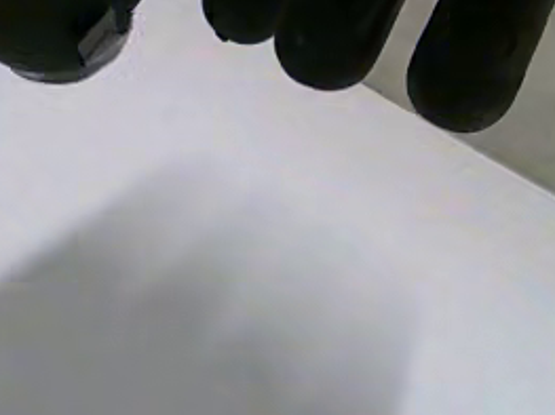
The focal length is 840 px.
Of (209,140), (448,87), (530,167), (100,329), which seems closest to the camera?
(448,87)

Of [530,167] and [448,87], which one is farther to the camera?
[530,167]

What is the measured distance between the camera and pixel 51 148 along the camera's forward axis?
24.5 centimetres

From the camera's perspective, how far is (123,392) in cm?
17.5

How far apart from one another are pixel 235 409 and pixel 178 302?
3.4cm

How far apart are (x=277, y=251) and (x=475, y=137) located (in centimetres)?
27.7

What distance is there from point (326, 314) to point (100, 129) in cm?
9.5

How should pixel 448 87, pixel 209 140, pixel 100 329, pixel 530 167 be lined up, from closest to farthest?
pixel 448 87, pixel 100 329, pixel 209 140, pixel 530 167

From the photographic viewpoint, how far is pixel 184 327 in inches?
8.04

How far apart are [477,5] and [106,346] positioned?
0.110 meters

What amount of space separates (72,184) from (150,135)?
0.058 meters

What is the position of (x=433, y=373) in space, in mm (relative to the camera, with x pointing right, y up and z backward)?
(43, -46, -244)

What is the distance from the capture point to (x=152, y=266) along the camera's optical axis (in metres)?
0.219

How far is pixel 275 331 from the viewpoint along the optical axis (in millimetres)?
223

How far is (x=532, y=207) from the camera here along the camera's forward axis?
443 mm

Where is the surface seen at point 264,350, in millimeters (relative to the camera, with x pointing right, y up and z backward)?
(-4, -35, -213)

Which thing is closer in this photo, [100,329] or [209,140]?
[100,329]

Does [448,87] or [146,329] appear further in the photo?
[146,329]

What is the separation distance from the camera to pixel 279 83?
16.22 inches

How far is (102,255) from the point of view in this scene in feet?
0.694

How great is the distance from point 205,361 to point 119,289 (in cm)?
2.7

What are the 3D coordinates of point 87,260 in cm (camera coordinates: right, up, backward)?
(-4.7, -1.3, -20.7)

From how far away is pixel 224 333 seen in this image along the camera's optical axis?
0.210 m
